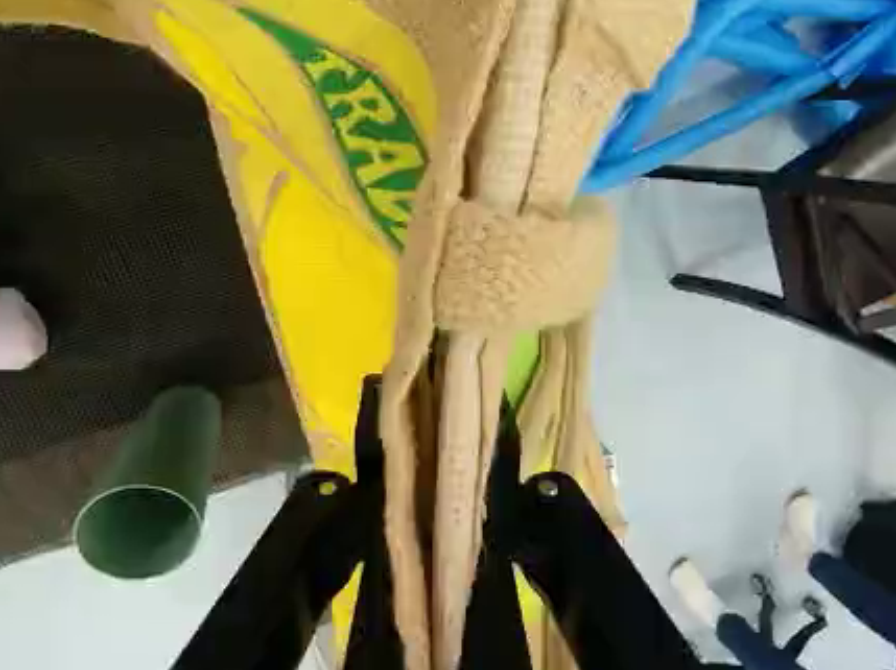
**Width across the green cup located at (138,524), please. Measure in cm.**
about 8.6 cm

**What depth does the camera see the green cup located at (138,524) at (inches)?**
about 16.5 in

